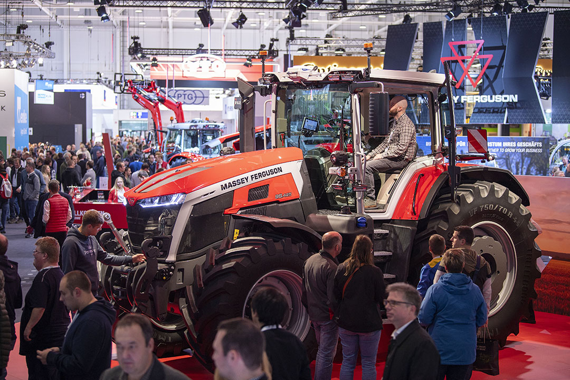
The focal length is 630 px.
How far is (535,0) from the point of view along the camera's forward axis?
55.3 ft

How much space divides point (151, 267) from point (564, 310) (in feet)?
18.5

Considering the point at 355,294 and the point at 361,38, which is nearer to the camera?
the point at 355,294

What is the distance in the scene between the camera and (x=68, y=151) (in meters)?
20.6

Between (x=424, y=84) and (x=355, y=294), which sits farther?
(x=424, y=84)

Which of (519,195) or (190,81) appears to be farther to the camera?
(190,81)

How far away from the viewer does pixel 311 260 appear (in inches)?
202

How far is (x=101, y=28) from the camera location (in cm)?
4097

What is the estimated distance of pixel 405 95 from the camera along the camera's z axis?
6.72 meters

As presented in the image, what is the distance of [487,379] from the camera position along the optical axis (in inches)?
225

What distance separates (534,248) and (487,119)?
7.92m

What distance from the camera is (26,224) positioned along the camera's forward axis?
15016 mm

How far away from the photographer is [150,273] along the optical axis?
17.3 feet

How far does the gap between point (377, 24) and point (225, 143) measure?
52.1ft

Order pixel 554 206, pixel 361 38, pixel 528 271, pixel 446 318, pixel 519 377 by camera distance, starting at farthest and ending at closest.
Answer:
pixel 361 38
pixel 554 206
pixel 528 271
pixel 519 377
pixel 446 318

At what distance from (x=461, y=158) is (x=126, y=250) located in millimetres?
3933

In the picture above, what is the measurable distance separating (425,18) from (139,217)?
2901 centimetres

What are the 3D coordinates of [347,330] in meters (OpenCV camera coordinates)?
(0.48, 1.08, 4.81)

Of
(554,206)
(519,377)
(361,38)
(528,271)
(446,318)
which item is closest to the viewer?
(446,318)

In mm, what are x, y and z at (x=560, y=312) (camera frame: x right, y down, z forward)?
(3612, 1600, 8203)

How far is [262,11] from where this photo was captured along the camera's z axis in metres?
33.1

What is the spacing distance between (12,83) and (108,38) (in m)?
22.8

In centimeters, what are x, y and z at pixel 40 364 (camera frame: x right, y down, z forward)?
(-177, 126, 452)
